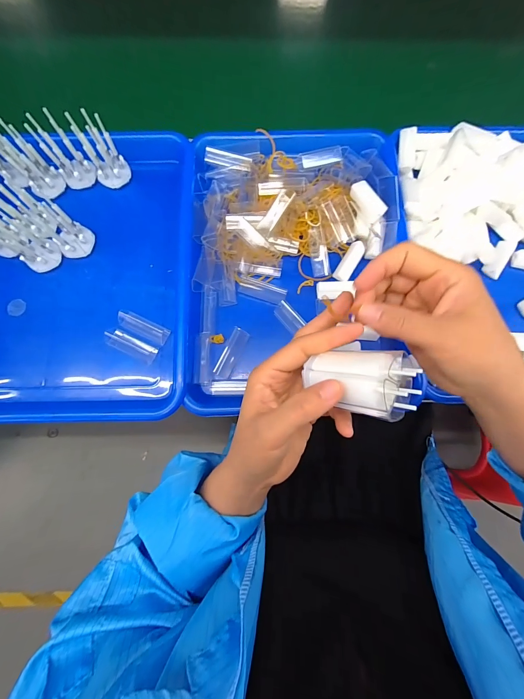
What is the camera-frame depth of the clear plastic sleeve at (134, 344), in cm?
31.7
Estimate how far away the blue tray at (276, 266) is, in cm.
34.1
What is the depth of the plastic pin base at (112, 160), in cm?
33.1
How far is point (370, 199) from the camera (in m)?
0.33
